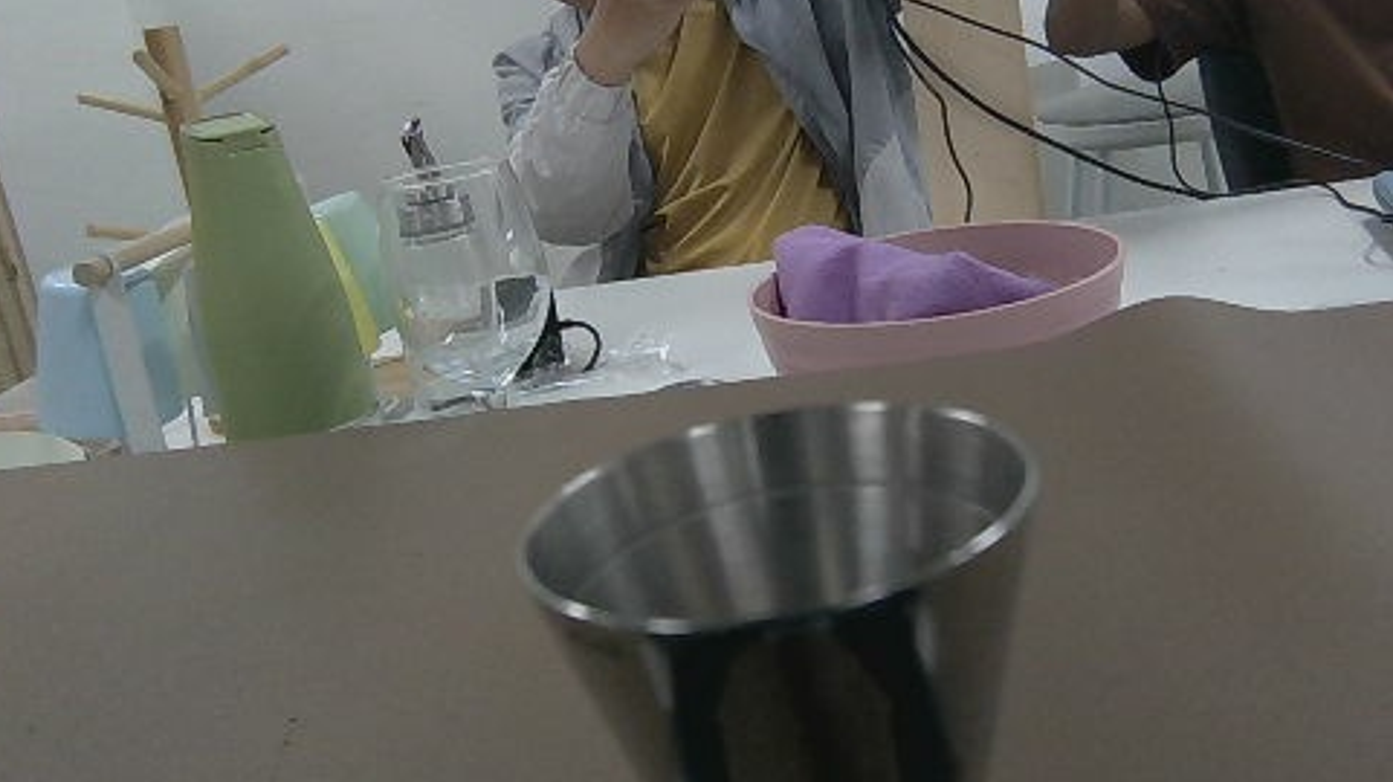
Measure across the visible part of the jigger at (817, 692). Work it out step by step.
True size ≈ 3.9 cm
Opposite edges: (563, 649), (991, 722)
Apparent size = √((991 - 563)² + (722 - 649)²) = 434 px
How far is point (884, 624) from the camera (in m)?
0.10
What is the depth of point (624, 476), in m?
0.14
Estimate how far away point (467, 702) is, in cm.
33.2
